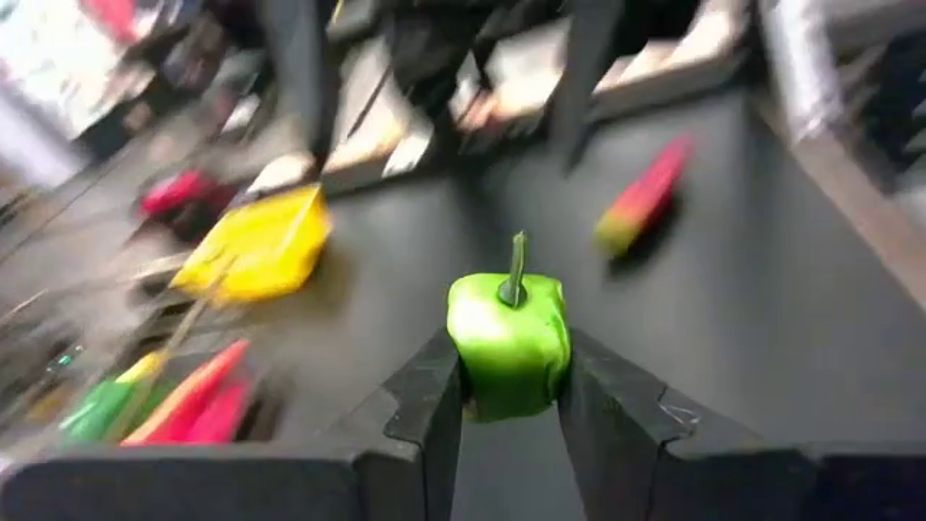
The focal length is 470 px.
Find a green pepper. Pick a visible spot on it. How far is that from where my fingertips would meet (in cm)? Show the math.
Where the fingertips would meet: pixel (510, 347), depth: about 11.0 cm
Green pepper: pixel (507, 308), depth: about 9.6 cm
Ahead = object depth - fingertip depth = 9.6 - 11.0 = -1.4 cm
Right of the fingertips: about -0.2 cm
Down from the fingertips: about -1.0 cm
Total distance = sqrt(ahead^2 + right^2 + down^2) = sqrt((-1.4)^2 + (-0.2)^2 + (-1.0)^2) = 1.7 cm
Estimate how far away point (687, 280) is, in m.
0.35
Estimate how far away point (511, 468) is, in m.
0.29
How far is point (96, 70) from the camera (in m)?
4.50
